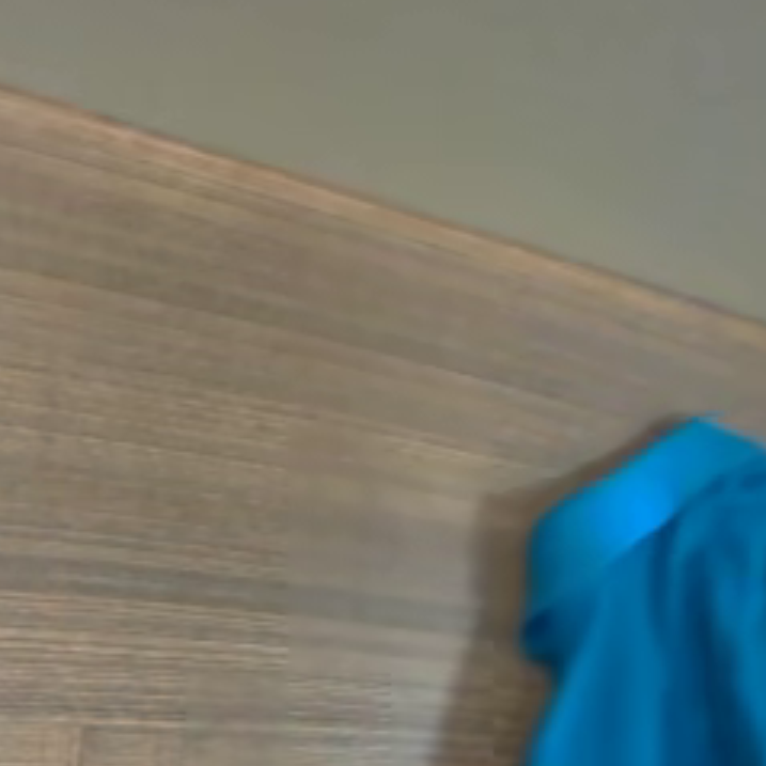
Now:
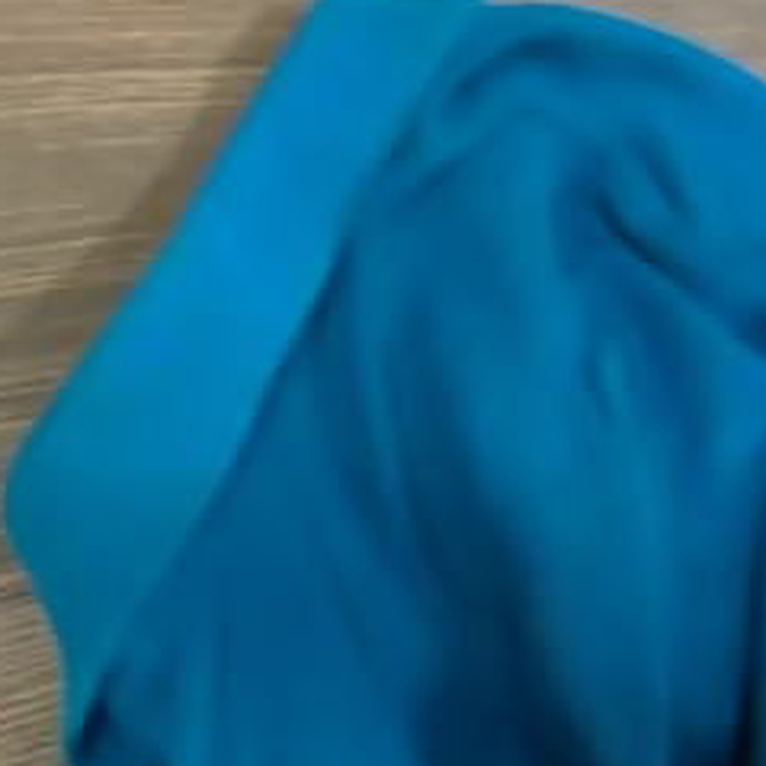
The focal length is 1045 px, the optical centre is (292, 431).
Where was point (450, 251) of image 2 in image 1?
[574, 628]
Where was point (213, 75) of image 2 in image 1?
[468, 505]
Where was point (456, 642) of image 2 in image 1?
out of view
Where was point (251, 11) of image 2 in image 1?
[491, 476]
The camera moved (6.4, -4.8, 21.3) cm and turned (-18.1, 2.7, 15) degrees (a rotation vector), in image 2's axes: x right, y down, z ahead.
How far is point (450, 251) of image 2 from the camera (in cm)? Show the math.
Same point in image 1: (574, 628)
Lens distortion: small
With the camera's turn undone = (574, 628) rotated by (18.1, -2.7, -15) degrees = (520, 225)
Parallax in x = 520 - 450 = 70 px
Pixels from centre = 520 - 292 = 228 px
Depth = (focal length * move right - pixels from centre * move ahead) / parallax = (1045 * 6.4 - 228 * 21.3) / 70 = (6688 - 4856.4) / 70 = 1831.6 / 70 = 26.2 cm
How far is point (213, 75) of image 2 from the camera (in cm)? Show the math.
Same point in image 1: (468, 505)
Lens distortion: small
With the camera's turn undone = (468, 505) rotated by (18.1, -2.7, -15) degrees = (392, 130)
Parallax in x = 392 - 213 = 179 px
Pixels from centre = 392 - 292 = 100 px
Depth = (focal length * move right - pixels from centre * move ahead) / parallax = (1045 * 6.4 - 100 * 21.3) / 179 = (6688 - 2130) / 179 = 4558 / 179 = 25.5 cm
